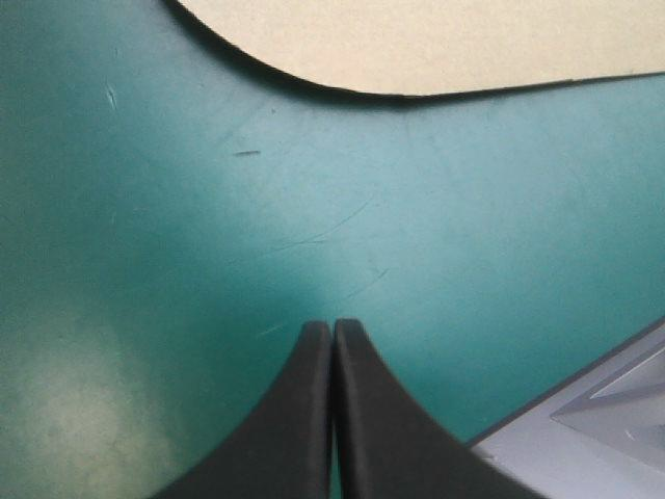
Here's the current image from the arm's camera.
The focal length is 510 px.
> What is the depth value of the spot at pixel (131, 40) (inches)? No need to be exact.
about 7 inches
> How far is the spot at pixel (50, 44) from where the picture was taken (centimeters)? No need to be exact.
about 19 centimeters
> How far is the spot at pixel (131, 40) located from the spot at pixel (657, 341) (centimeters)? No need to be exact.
about 22 centimeters
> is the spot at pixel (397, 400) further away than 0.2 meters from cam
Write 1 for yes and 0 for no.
0
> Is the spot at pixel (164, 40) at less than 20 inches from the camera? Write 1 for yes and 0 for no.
1
